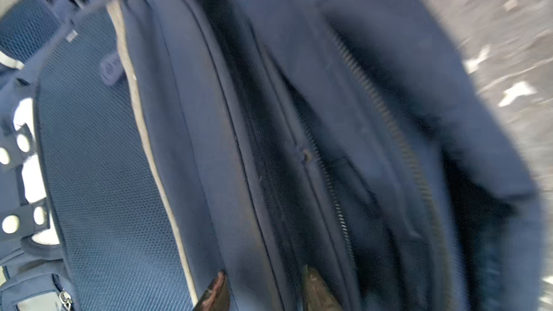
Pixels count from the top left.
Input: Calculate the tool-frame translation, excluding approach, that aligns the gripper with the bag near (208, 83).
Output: 2.3 centimetres left, 7.9 centimetres up
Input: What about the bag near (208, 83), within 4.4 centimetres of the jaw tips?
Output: no
